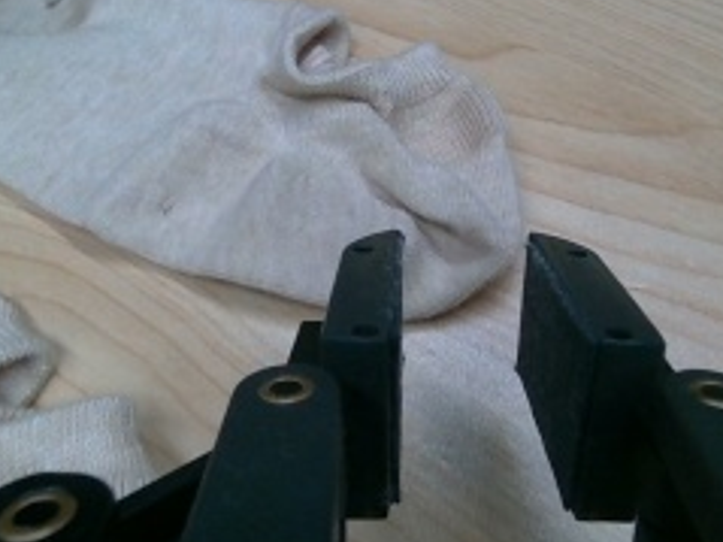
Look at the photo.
Of point (355, 22) and point (434, 482), the one sitting further away is point (355, 22).
Point (464, 440) sits 12 cm from the camera.
Going straight from point (476, 13) to point (455, 440) covers 12 cm.
In this photo, of point (49, 225) and point (476, 13), the one closer to the camera is point (49, 225).
The depth gap between point (455, 440) and the farther point (186, 110) is 4 cm.
A string stretched from point (434, 482) to point (186, 110) would measure 11 cm.
